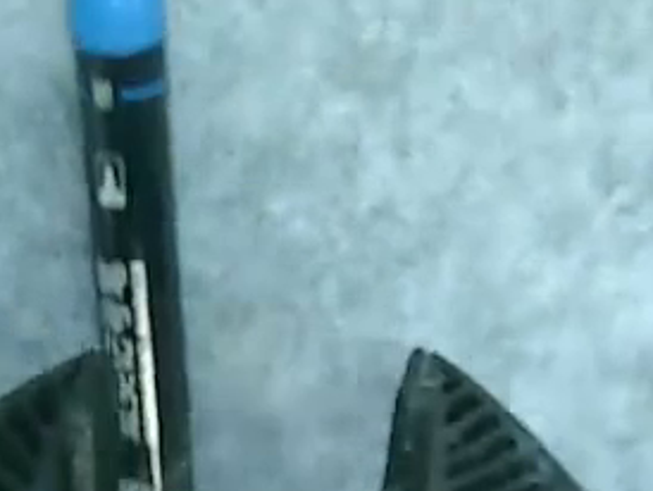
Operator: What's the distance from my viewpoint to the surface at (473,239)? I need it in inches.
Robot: About 5.2in.
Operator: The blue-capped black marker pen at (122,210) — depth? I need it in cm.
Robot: Estimated at 12.0cm.
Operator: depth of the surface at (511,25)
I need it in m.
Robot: It's roughly 0.121m from the lens.
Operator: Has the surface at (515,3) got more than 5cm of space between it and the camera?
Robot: yep
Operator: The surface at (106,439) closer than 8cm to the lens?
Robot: nope
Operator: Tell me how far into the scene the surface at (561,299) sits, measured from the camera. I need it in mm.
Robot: I'd estimate 138mm.
